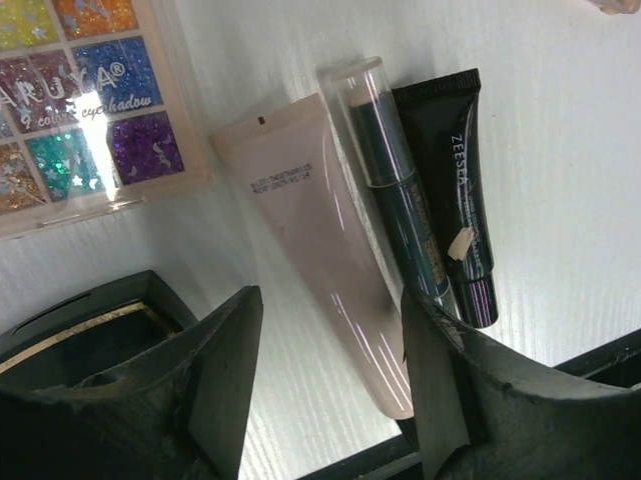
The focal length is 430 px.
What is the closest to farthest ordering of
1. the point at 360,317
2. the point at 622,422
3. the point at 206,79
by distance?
the point at 622,422 → the point at 206,79 → the point at 360,317

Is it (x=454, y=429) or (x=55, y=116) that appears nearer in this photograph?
(x=454, y=429)

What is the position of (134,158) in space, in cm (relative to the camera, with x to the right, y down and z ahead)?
(-5.2, -2.3, 12.4)

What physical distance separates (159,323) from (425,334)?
7.8cm

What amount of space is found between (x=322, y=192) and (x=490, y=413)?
82 mm

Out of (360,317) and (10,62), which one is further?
(360,317)

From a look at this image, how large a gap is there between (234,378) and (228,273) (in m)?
0.051

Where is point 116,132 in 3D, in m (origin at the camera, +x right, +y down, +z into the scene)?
(-0.056, -0.030, 0.120)

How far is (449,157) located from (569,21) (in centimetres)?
7.0

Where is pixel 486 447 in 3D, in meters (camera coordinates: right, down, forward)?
(0.025, 0.031, 0.063)

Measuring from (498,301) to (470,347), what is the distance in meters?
0.110

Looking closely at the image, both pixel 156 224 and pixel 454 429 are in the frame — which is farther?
pixel 156 224

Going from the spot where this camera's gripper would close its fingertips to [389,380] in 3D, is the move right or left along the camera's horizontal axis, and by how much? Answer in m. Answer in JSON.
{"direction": "right", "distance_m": 0.022}

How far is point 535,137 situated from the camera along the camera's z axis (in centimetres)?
16.2

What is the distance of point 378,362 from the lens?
0.515ft

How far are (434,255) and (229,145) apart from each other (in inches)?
3.05

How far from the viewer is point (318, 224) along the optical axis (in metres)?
0.135

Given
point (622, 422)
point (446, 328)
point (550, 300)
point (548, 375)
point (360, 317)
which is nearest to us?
point (622, 422)

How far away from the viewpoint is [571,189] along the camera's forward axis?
0.579 ft

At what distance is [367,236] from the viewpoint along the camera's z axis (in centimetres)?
14.3

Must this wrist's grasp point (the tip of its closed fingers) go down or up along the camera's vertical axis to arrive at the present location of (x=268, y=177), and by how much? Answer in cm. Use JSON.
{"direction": "up", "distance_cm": 3.8}

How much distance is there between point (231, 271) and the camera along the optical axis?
0.491ft

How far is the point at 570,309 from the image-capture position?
0.666 ft

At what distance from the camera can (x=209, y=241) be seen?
0.144 meters

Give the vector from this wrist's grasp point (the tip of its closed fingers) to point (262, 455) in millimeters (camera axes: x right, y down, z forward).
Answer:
(-28, 73, 35)

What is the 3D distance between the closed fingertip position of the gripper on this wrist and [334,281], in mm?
8

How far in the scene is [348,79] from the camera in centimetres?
12.9
